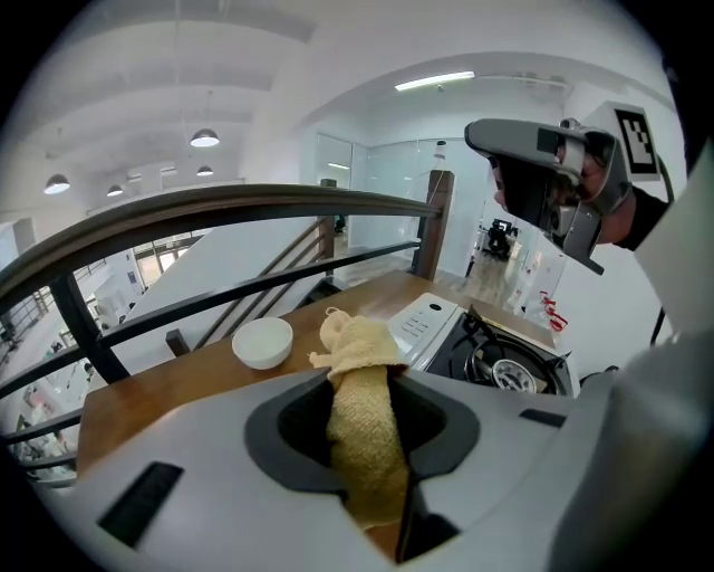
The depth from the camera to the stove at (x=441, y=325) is 0.25m.
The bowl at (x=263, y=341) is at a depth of 0.27m.
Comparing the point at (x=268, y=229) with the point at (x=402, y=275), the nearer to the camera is the point at (x=402, y=275).
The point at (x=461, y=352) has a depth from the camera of 0.20m.
